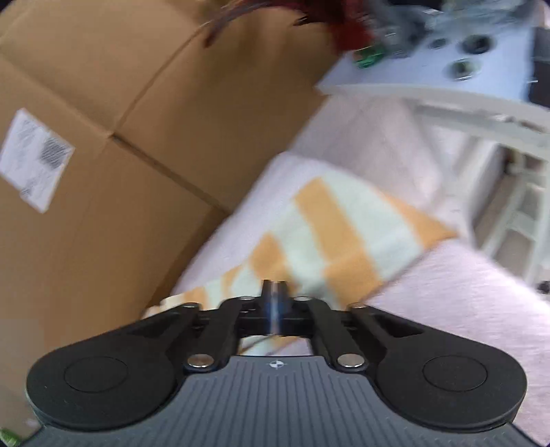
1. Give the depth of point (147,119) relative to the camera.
20.0 centimetres
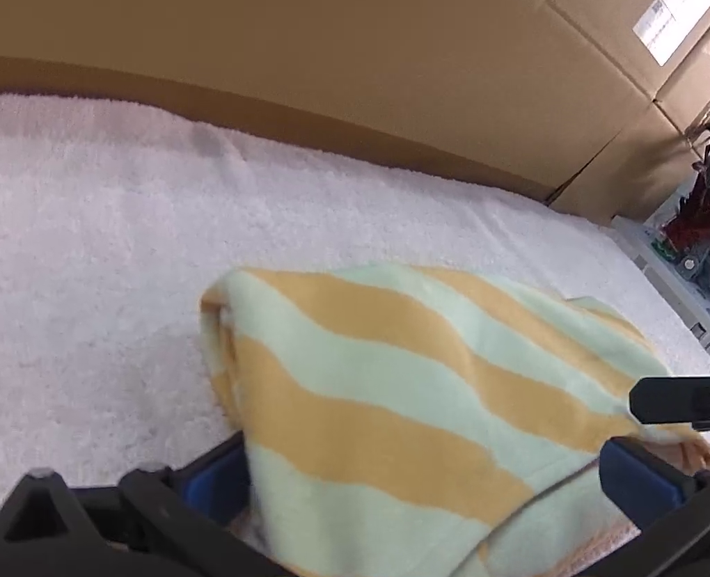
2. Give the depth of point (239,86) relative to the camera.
26.6 centimetres
